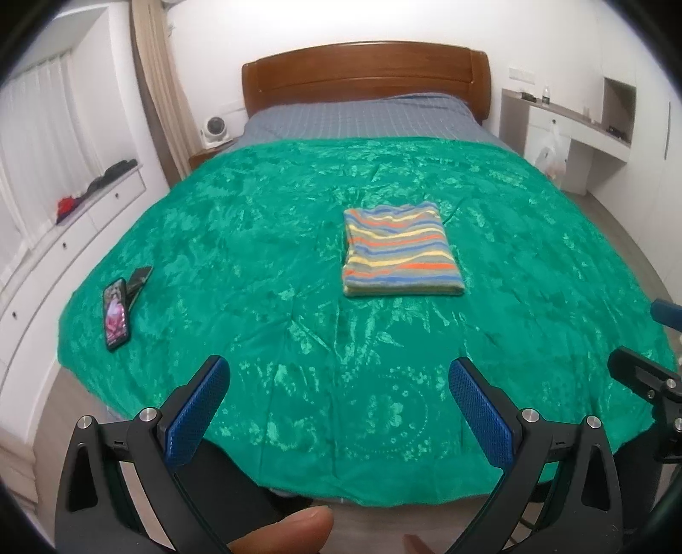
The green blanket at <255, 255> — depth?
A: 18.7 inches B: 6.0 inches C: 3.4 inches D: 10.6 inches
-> A
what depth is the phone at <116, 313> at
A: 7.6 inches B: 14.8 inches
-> B
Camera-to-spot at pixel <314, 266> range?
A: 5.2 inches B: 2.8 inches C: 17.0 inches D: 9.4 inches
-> C
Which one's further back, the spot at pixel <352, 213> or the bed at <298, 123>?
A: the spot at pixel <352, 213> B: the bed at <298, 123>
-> B
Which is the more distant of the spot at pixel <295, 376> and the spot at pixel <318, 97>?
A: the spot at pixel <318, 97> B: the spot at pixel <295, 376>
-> A
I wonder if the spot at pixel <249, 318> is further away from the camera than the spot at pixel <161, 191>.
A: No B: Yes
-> A
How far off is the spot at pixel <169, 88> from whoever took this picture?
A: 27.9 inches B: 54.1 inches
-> B
